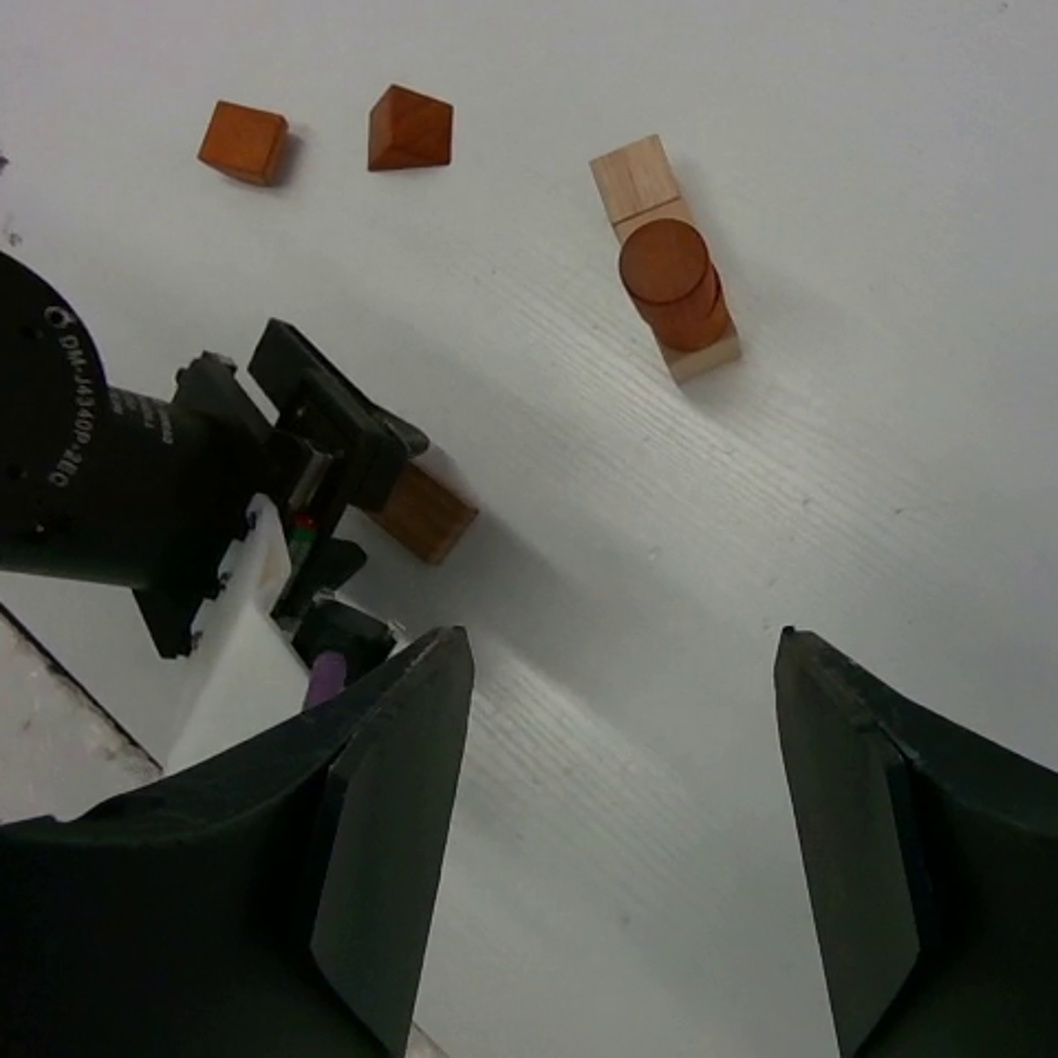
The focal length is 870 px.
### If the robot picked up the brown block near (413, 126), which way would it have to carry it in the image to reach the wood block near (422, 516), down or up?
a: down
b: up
a

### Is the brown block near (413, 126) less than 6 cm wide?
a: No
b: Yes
b

